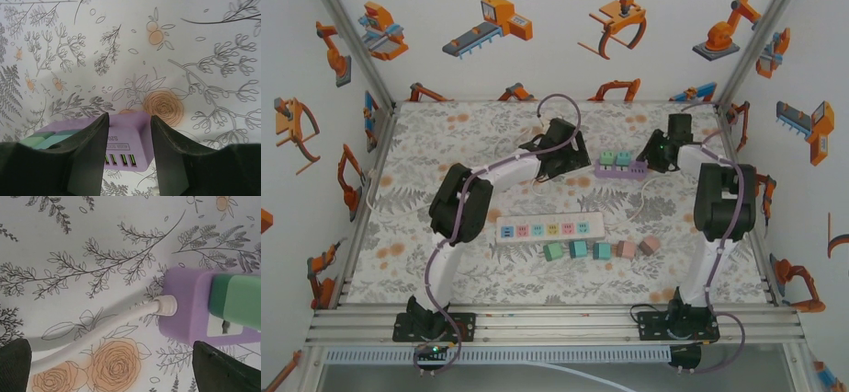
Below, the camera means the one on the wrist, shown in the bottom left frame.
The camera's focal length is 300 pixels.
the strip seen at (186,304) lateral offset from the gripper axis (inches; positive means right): 2
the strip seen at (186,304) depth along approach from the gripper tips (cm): 4
